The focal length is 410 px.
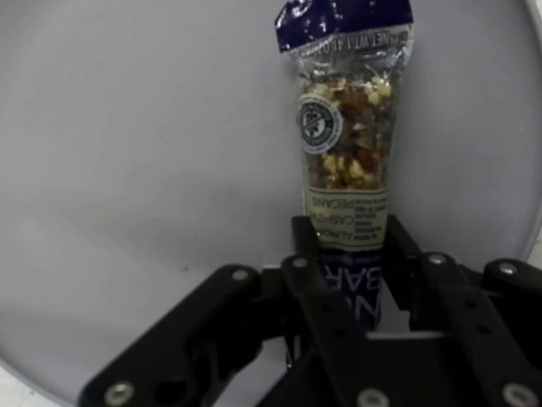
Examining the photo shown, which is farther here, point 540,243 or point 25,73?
point 540,243

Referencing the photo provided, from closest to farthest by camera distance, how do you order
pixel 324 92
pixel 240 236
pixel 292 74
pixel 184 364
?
pixel 184 364 → pixel 324 92 → pixel 292 74 → pixel 240 236

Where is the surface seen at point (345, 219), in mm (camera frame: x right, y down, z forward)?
(28, 6, 154)

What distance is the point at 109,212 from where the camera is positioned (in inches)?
7.23

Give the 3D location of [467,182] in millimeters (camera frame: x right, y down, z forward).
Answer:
(89, -10, 188)

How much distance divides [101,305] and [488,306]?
167mm

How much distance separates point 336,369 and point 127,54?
5.54 inches

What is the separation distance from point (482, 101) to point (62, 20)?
0.171 metres

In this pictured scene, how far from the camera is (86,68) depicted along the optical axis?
0.534 ft

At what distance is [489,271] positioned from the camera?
122 mm

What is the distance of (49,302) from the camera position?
0.193 meters

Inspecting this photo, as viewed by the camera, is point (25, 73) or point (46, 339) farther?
point (46, 339)

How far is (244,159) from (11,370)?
0.475 feet

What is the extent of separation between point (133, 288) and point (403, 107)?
14.7 cm

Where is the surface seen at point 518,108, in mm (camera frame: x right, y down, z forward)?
(105, -41, 177)

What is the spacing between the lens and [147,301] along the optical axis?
0.200 m

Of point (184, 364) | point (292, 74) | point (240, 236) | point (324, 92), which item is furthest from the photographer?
point (240, 236)

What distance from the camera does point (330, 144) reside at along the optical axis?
0.148 m

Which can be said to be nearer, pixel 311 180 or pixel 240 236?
pixel 311 180

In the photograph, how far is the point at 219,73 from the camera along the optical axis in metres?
0.166

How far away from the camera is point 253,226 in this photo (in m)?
0.190

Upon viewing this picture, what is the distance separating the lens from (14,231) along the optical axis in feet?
0.598

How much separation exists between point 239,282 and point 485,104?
13.3 centimetres
